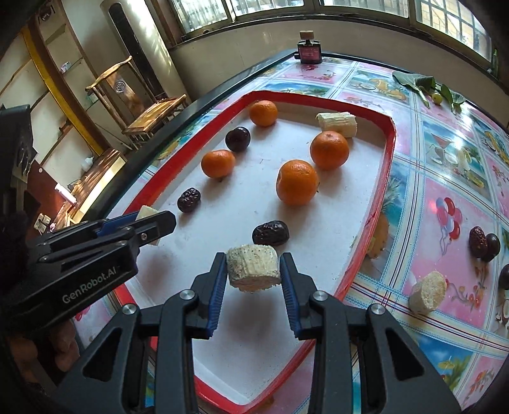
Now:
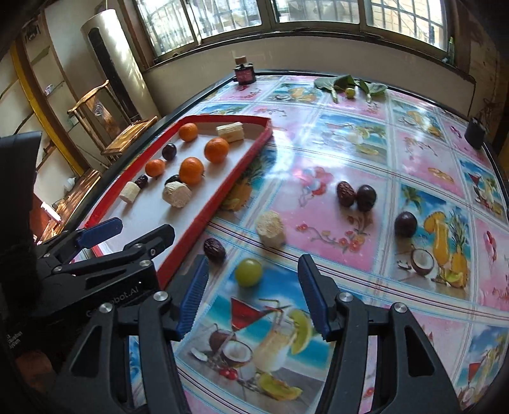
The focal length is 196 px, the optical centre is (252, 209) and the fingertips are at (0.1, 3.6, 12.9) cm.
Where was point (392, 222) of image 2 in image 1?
[498, 273]
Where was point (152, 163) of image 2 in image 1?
[216, 155]
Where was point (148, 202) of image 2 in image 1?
[213, 219]
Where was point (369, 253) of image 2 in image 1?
[484, 309]
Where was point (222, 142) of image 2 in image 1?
[342, 140]
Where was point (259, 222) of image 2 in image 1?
[424, 288]
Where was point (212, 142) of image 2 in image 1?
[328, 137]
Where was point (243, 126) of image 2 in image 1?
[356, 120]
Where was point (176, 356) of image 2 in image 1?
out of view
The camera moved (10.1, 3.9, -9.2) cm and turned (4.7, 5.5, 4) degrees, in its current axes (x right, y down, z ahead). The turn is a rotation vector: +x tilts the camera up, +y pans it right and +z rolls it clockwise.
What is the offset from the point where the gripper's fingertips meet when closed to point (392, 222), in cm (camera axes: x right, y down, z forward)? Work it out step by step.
In image 1: (498, 273)
Lens distortion: too large to triangulate
Estimated depth ≈ 17.0 cm
Right of the camera ≈ 15.0 cm
Down from the camera ≈ 1.3 cm
From the fingertips = (right, down, depth) − fingertips = (15.0, 1.3, 17.0) − (0.1, 3.6, 12.9) = (14.9, -2.3, 4.1) cm
Would closing now pinch that exact spot? no
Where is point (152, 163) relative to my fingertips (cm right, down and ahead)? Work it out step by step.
In image 1: (216, 155)
Lens distortion: too large to triangulate
Estimated depth ≈ 27.2 cm
Right of the camera ≈ -15.6 cm
Down from the camera ≈ -7.3 cm
From the fingertips = (right, down, depth) − fingertips = (-15.6, -7.3, 27.2) − (0.1, 3.6, 12.9) = (-15.7, -10.9, 14.3) cm
Would closing now pinch that exact spot? no
